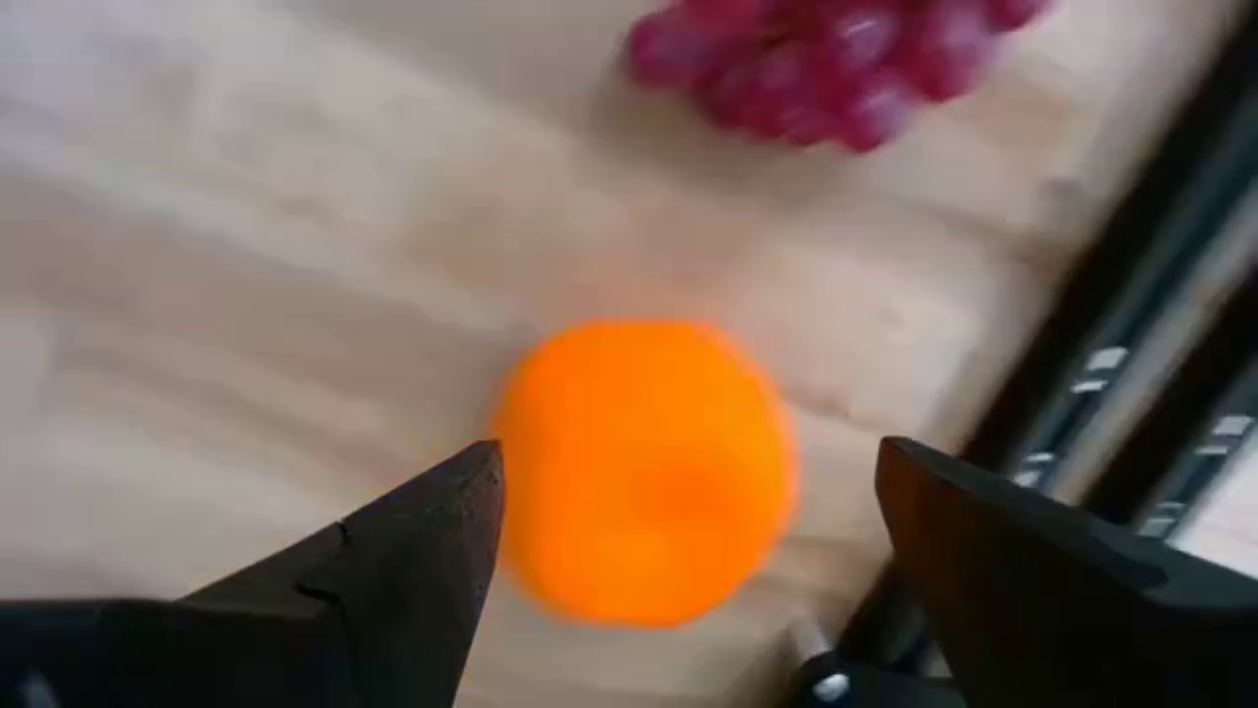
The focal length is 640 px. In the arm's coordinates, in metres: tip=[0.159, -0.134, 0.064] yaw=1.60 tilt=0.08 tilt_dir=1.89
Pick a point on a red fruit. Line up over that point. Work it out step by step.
Red fruit: at (946, 50)
Spot straight below the gripper: (669, 358)
Offset right in the image ≈ 0.055 m
Offset up in the image ≈ 0.069 m
Image right, in the arm's axes = (cos(yaw), sin(yaw)) = (cos(1.60), sin(1.60)) = (-0.029, 1.000)
Image up, in the arm's axes = (-sin(yaw), cos(yaw)) = (-1.000, -0.029)
Move = offset right × image right + offset up × image up = 0.055 × (-0.029, 1.000) + 0.069 × (-1.000, -0.029) = (-0.071, 0.053) m
Target = tip + move = (0.159, -0.134) + (-0.071, 0.053) = (0.088, -0.081) m
Length of the move = √((-0.071)² + 0.053²) = 0.089 m
Lined up to begin with (within 0.02 m)? 0.089 ≥ 0.02, so no
